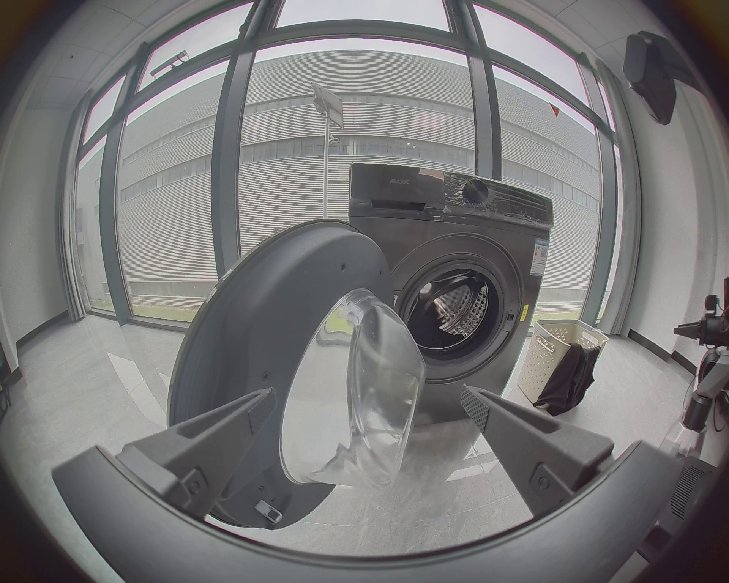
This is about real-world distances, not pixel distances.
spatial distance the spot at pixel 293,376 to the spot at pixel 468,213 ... 19 inches
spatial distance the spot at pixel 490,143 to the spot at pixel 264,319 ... 52 inches
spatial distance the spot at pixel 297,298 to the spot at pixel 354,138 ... 45 inches
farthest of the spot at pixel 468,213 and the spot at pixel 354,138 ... the spot at pixel 354,138
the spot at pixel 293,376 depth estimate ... 6 inches
